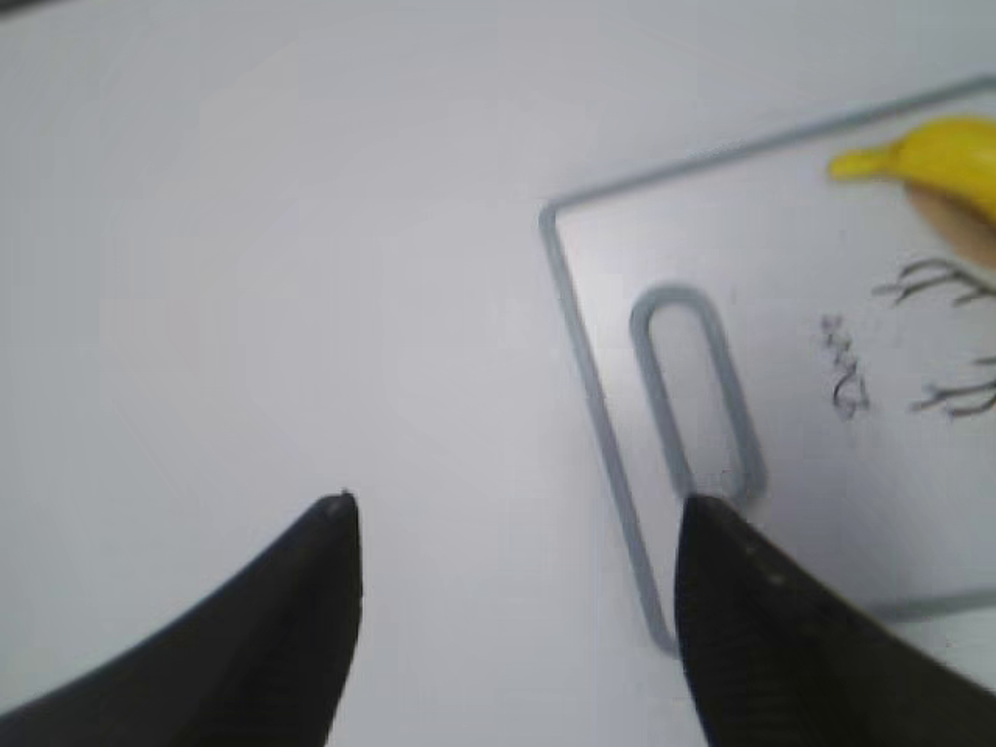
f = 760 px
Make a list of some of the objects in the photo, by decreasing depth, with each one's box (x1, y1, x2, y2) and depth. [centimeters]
- white cutting board: [546, 81, 996, 630], 32.9 cm
- yellow banana: [829, 117, 996, 224], 31.5 cm

